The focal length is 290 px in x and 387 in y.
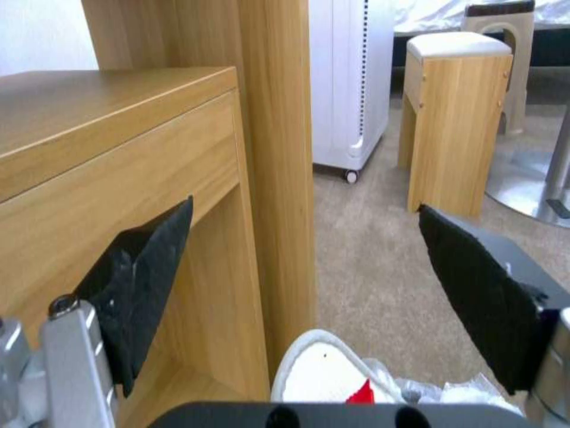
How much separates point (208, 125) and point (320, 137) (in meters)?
0.993

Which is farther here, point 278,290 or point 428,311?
point 428,311

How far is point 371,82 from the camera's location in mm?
1122

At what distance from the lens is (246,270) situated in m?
0.391

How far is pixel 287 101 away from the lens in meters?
0.373

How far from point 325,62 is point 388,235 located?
539 millimetres

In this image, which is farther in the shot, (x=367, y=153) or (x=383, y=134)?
(x=383, y=134)

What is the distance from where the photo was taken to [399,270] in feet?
2.715

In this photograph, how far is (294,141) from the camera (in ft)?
1.280

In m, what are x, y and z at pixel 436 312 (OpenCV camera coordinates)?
(0.380, 0.177, 0.705)

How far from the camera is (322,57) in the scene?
108.8cm

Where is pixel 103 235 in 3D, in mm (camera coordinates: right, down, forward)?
(-117, 9, 185)

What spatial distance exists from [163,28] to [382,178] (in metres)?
1.023

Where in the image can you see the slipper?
[323,371]

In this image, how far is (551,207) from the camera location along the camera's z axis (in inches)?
35.59

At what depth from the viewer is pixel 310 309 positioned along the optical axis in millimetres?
508

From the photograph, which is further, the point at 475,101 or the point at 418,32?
the point at 418,32

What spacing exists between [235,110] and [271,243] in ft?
0.689
